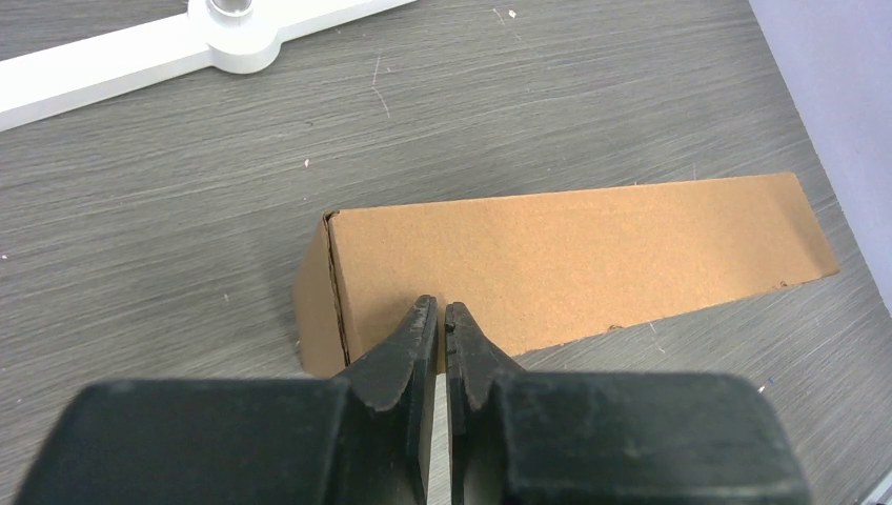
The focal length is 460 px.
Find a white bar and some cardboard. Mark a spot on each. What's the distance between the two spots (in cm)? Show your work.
White bar: pixel (57, 79), depth: about 27.2 cm
Cardboard: pixel (568, 265), depth: about 17.7 cm
Gap across the image: about 30.3 cm
Depth gap = 27.2 - 17.7 = 9.5 cm
Total distance = sqrt(gap across the image^2 + depth gap^2) = sqrt(30.3^2 + 9.5^2) = 31.8 cm
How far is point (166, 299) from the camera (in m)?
0.288
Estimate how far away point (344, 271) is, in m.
0.149
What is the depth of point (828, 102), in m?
0.576
